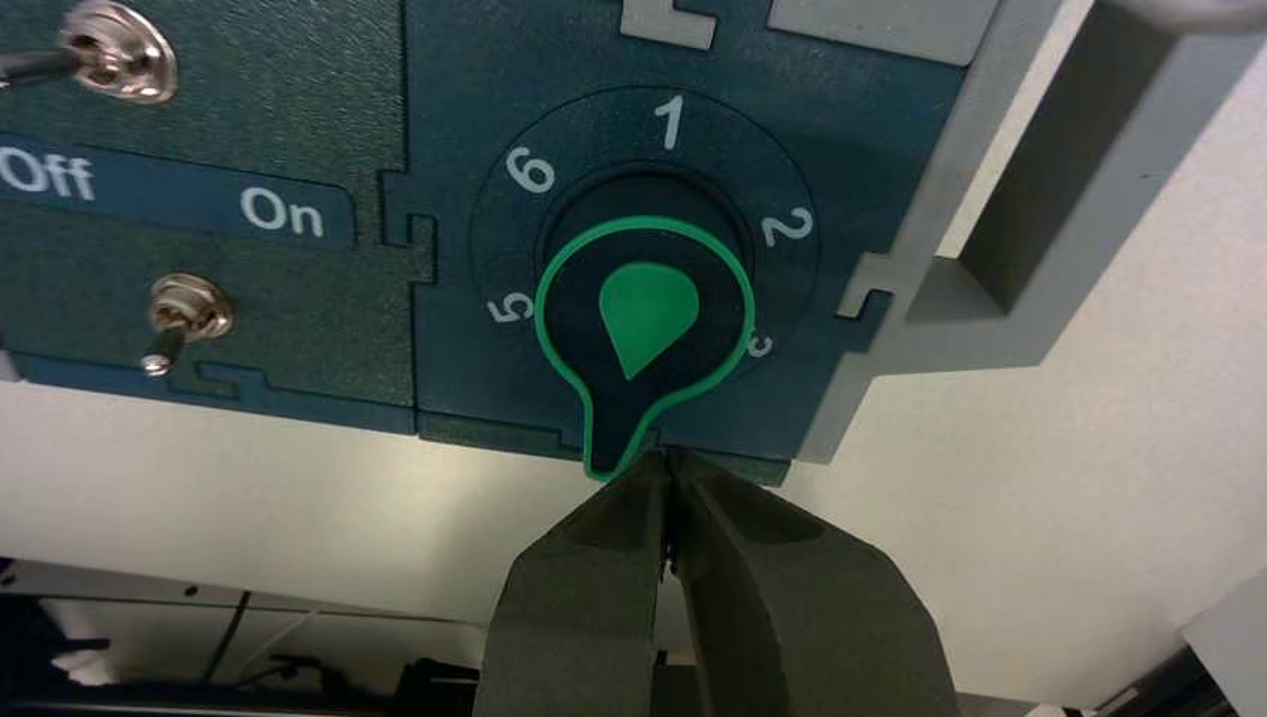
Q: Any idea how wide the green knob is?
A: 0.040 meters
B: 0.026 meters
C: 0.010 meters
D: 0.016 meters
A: A
